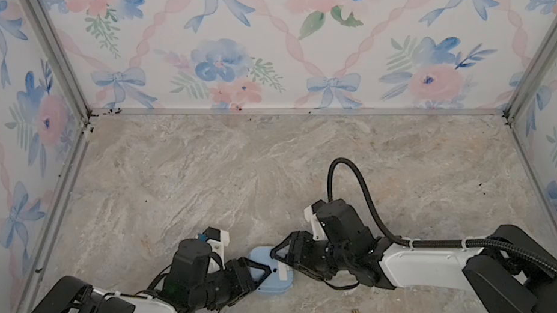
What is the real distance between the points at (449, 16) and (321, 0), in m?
0.305
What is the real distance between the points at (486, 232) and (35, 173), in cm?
104.8
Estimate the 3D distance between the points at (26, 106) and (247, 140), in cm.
52.0
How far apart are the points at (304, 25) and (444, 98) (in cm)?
46.9
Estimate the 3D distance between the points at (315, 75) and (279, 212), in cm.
38.8
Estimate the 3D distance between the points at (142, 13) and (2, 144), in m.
0.418
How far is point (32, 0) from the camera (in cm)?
97.5
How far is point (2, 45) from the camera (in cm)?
91.4
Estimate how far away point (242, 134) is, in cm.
118.7
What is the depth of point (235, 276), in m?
0.812
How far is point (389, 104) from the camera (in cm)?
126.2
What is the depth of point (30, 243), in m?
1.023
